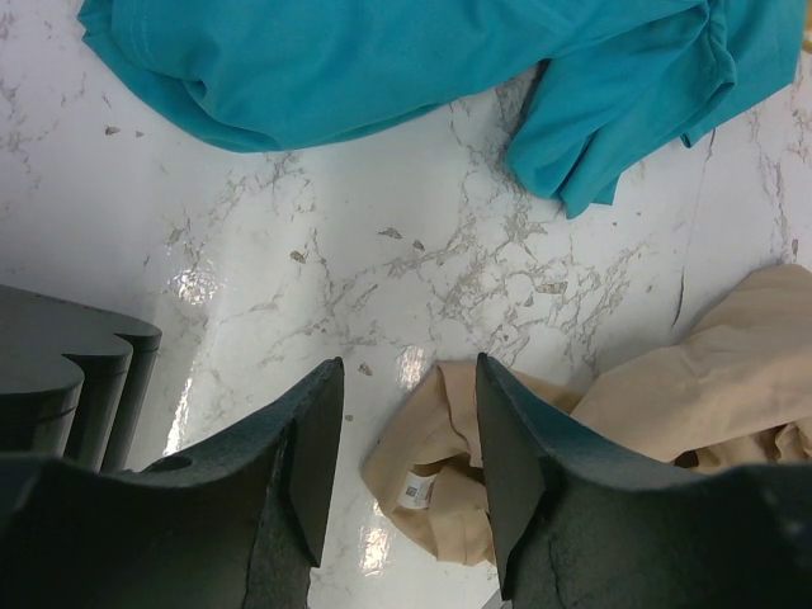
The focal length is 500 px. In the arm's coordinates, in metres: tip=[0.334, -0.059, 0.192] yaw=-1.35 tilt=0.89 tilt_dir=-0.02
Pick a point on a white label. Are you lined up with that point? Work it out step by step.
White label: at (415, 495)
Going straight down, the gripper lands at: (335, 329)
Offset right in the picture ≈ 0.046 m
Offset up in the picture ≈ -0.106 m
Picture right, in the arm's axes = (cos(yaw), sin(yaw)) = (cos(-1.35), sin(-1.35)) = (0.219, -0.976)
Picture up, in the arm's axes = (-sin(yaw), cos(yaw)) = (0.976, 0.219)
Move = offset right × picture right + offset up × picture up = 0.046 × (0.219, -0.976) + (-0.106) × (0.976, 0.219) = (-0.093, -0.068) m
Target = tip + move = (0.334, -0.059) + (-0.093, -0.068) = (0.241, -0.127) m
Length of the move = √((-0.093)² + (-0.068)²) = 0.115 m
Lined up (within 0.02 m)? 0.115 ≥ 0.02, so no
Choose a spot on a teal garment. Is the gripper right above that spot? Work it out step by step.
Teal garment: at (251, 75)
Going straight down, the gripper lands at: (335, 329)
Offset right in the picture ≈ -0.048 m
Offset up in the picture ≈ 0.138 m
Picture right, in the arm's axes = (cos(yaw), sin(yaw)) = (cos(-1.35), sin(-1.35)) = (0.219, -0.976)
Picture up, in the arm's axes = (-sin(yaw), cos(yaw)) = (0.976, 0.219)
Move = offset right × picture right + offset up × picture up = -0.048 × (0.219, -0.976) + 0.138 × (0.976, 0.219) = (0.124, 0.077) m
Target = tip + move = (0.334, -0.059) + (0.124, 0.077) = (0.458, 0.018) m
Length of the move = √(0.124² + 0.077²) = 0.146 m
Lined up (within 0.02 m)? 0.146 ≥ 0.02, so no
